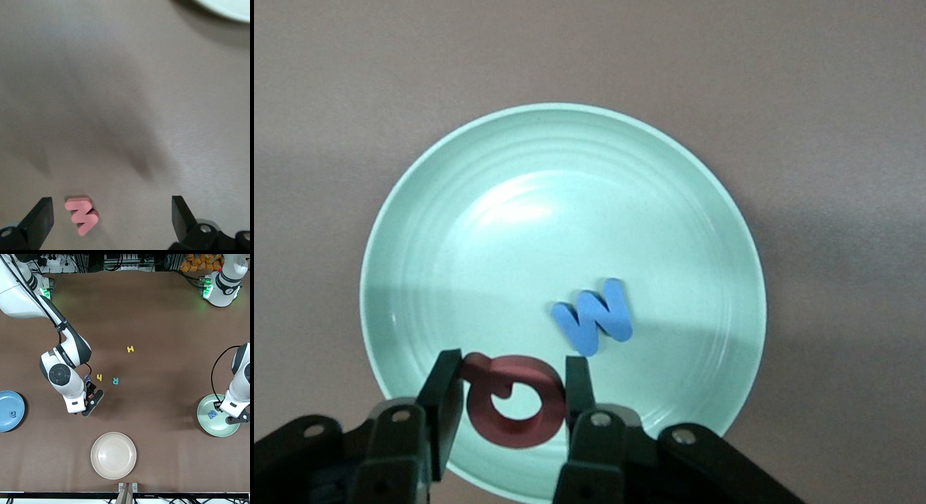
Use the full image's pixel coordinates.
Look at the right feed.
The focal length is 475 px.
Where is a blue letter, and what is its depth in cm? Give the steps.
Pixel: (594, 313)
Edge pixels: (565, 334), (627, 304)
Size in the image = √((627 - 565)² + (334 - 304)²) = 69 px
Actual size ≈ 3.6 cm
Depth = focal length × actual size / size in the image = 475 × 3.6 / 69 = 24.8 cm
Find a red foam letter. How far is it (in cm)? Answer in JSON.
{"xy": [523, 371], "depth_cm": 15.5}
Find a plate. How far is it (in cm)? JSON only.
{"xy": [516, 224], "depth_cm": 25.4}
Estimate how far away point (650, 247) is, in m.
0.24
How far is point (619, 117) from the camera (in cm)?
22.4
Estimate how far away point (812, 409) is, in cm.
24.2
